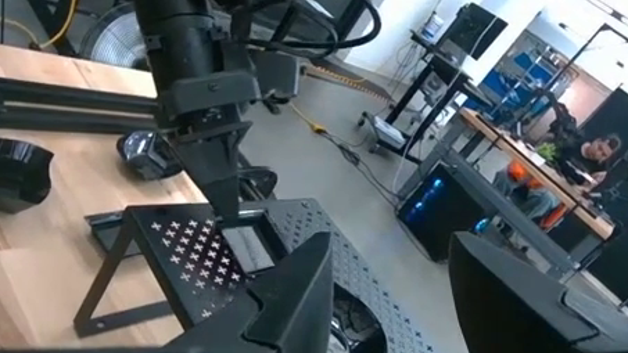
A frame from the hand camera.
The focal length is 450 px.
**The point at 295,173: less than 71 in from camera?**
No.

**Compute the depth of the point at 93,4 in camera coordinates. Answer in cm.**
265.0 cm.

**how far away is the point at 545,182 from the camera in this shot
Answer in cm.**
274.7 cm.

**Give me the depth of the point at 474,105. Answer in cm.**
368.4 cm.

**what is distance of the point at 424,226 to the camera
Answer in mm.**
3000 mm.

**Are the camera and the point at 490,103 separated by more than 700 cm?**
No.

